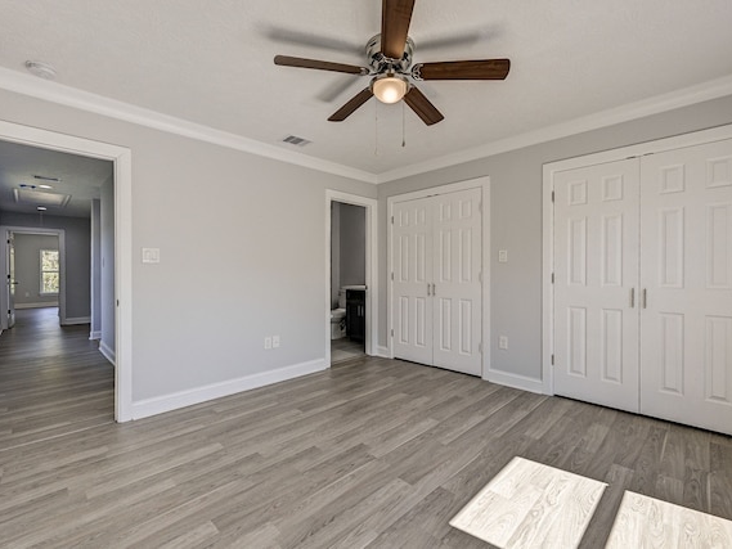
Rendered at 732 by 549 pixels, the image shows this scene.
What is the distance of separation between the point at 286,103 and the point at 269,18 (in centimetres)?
94

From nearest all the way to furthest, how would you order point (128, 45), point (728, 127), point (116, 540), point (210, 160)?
1. point (116, 540)
2. point (128, 45)
3. point (728, 127)
4. point (210, 160)

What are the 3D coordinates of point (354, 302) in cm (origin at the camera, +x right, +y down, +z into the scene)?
(-19, 45, 584)

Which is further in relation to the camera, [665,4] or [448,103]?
[448,103]

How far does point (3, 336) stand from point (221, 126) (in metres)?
6.57

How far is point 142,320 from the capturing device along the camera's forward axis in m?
3.00

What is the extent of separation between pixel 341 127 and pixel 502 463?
291 cm

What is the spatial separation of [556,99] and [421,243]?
2.12m

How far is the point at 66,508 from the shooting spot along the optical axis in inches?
72.2

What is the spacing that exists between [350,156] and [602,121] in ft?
7.89

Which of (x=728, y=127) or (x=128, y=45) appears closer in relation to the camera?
(x=128, y=45)

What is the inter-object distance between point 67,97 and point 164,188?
33.3 inches

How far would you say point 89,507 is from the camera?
1.85m

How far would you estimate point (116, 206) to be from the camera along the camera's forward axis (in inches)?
114

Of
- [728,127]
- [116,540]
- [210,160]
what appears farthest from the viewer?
[210,160]

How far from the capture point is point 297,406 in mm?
3181

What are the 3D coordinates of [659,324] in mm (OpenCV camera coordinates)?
(2295, 392, 2862)

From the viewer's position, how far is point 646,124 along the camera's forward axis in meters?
2.90

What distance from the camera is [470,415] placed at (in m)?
2.99

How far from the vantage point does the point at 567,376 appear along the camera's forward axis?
3.34 meters

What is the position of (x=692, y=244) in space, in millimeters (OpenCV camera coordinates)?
(2424, -220, 2714)

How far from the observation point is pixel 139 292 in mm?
2987

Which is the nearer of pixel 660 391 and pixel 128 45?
pixel 128 45
